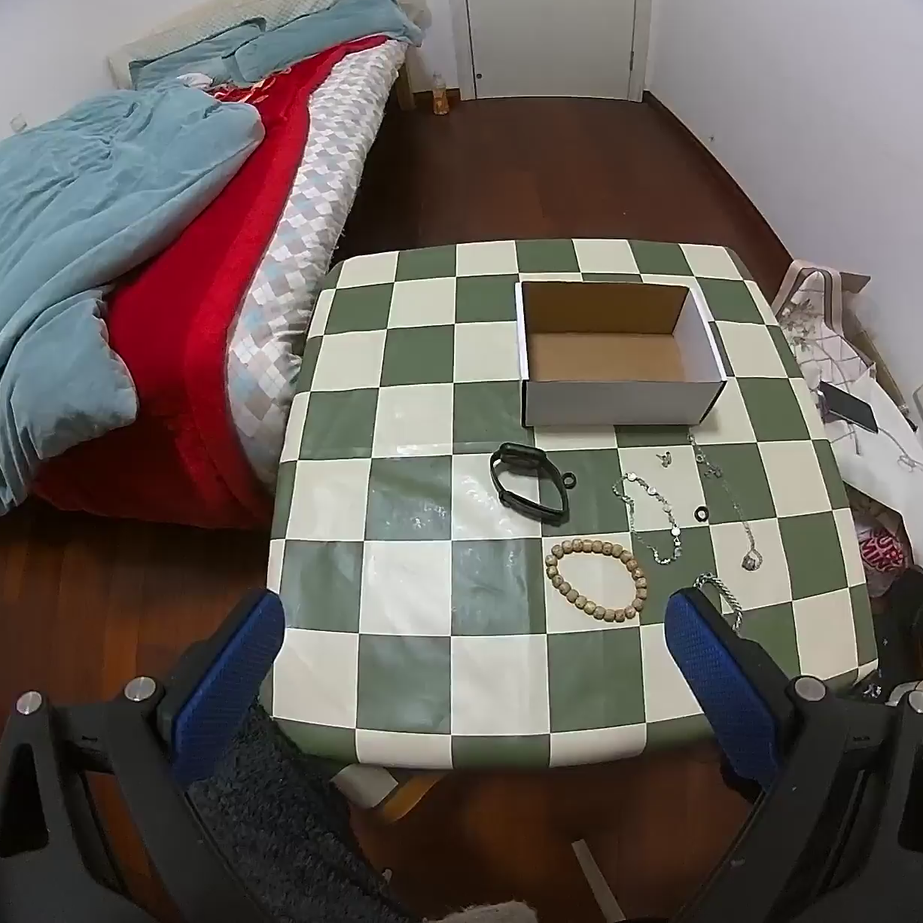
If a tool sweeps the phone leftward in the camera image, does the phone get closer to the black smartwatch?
yes
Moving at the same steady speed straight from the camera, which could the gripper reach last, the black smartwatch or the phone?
the phone
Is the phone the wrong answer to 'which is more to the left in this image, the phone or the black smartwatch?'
yes
